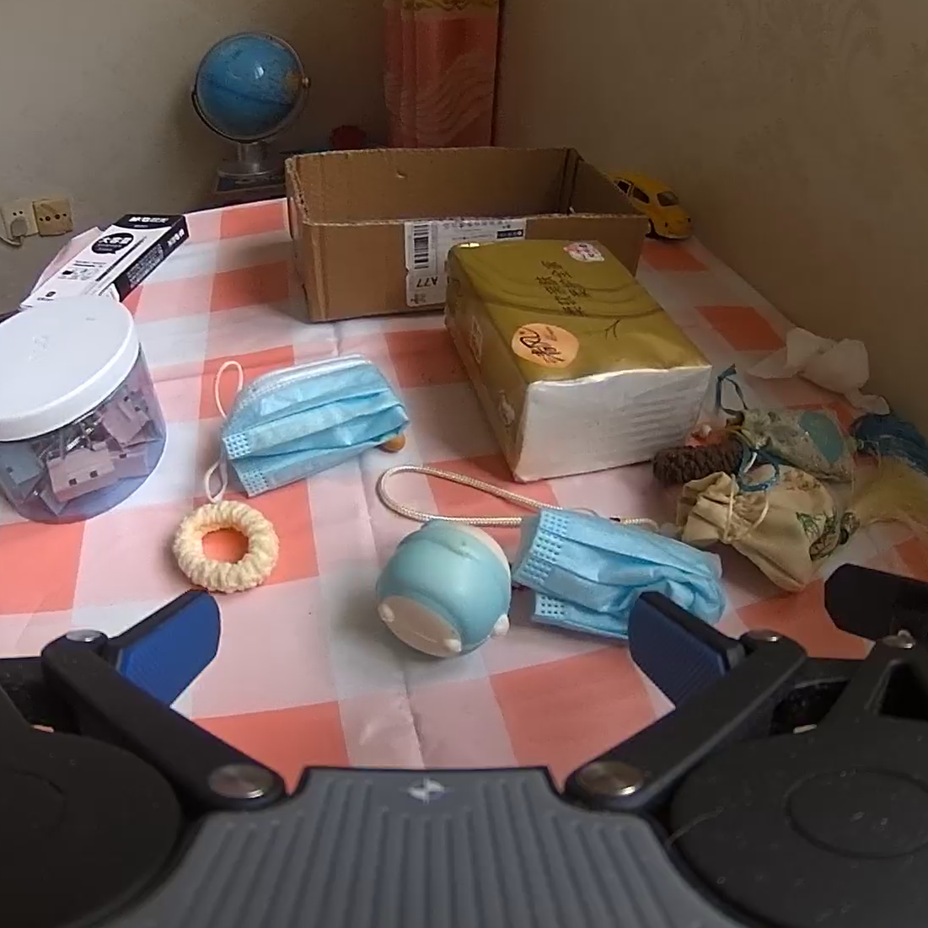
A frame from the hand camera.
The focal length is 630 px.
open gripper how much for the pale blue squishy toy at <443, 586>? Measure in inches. 1.9 in
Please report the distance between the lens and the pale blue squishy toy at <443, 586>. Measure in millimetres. 201 mm
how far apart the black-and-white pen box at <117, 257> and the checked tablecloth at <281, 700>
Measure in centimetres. 36.7 cm
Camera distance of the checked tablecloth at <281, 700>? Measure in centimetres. 21.1 cm
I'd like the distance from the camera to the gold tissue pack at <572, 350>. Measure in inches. 10.5 in
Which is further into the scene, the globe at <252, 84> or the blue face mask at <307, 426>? the globe
